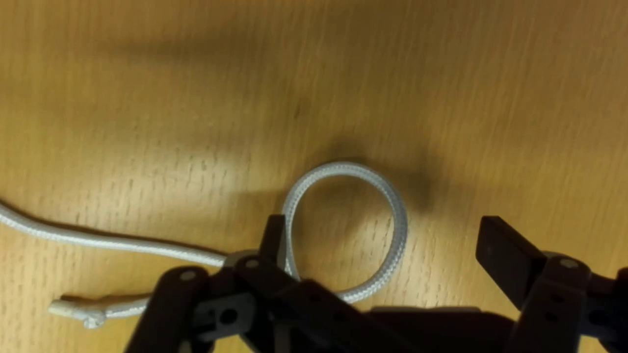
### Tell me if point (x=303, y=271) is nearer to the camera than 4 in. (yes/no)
no

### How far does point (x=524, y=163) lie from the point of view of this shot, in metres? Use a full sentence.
Point (x=524, y=163) is at a depth of 0.19 m.

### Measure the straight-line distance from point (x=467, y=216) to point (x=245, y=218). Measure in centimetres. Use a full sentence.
The Euclidean distance from point (x=467, y=216) to point (x=245, y=218) measures 12 cm.

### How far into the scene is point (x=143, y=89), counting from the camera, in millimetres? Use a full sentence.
Looking through the camera, point (x=143, y=89) is about 172 mm away.

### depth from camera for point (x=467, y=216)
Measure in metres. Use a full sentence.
Point (x=467, y=216) is at a depth of 0.20 m.

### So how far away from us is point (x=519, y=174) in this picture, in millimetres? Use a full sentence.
The depth of point (x=519, y=174) is 195 mm.

